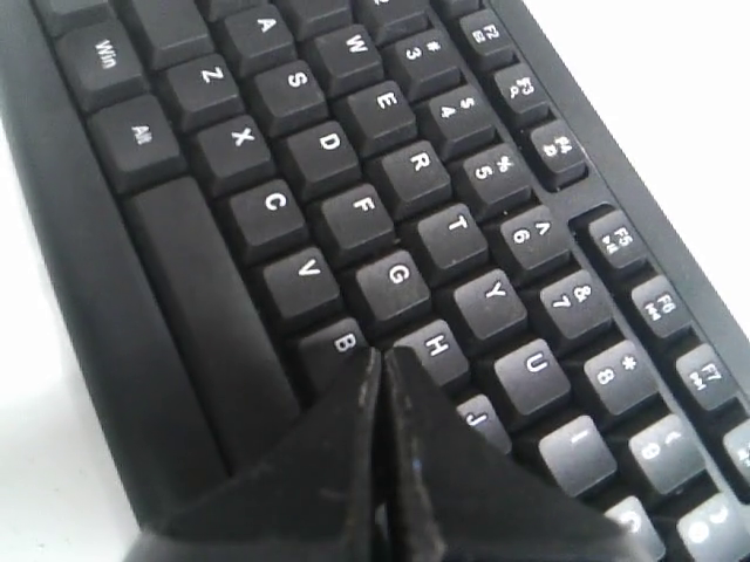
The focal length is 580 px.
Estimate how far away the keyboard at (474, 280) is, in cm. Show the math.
Physical span ≈ 15.8 cm
Edges: (53, 280), (704, 280)
Span in the image = 704 - 53 = 651 px
Distance = focal length · physical span / span in the image = 580 · 15.8 / 651 = 14.1 cm
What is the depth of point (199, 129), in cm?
14.3
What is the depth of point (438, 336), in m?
0.13
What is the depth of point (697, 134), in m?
0.19
